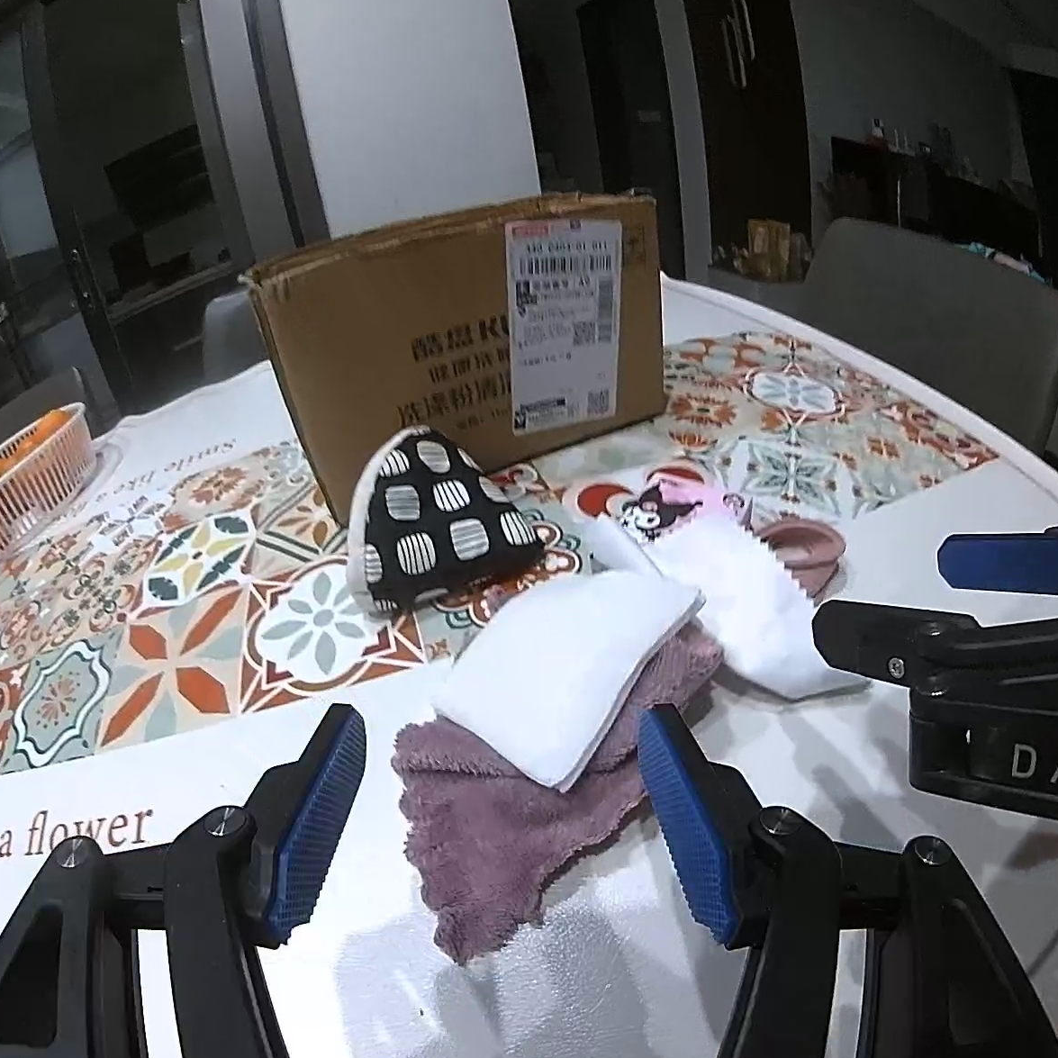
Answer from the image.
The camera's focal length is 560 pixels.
The image puts the purple fuzzy cloth located at <490, 836> at a depth of 16.0 cm.
The real-world width of the white cloth located at <540, 685> is close to 7.3 cm.
Of the two, the cardboard box and the white cloth located at <540, 685>, the one nearest the camera is the white cloth.
